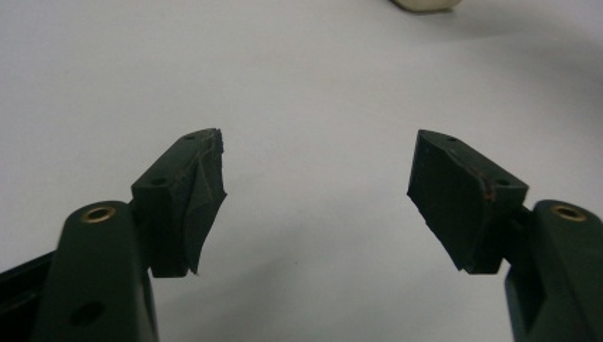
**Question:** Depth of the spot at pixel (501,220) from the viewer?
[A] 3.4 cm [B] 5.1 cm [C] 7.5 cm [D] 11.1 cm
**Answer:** C

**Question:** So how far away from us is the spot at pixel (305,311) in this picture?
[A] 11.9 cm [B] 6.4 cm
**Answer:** A

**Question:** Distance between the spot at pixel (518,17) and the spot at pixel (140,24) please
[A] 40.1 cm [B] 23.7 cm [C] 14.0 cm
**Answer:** A

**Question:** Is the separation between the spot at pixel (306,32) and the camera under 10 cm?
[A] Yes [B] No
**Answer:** B

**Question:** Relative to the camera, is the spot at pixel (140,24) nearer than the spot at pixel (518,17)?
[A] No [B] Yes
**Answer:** B

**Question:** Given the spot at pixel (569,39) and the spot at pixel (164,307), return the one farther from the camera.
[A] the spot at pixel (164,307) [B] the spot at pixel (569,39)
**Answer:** B

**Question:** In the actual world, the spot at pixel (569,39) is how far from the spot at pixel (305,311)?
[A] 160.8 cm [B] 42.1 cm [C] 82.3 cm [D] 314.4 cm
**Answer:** B

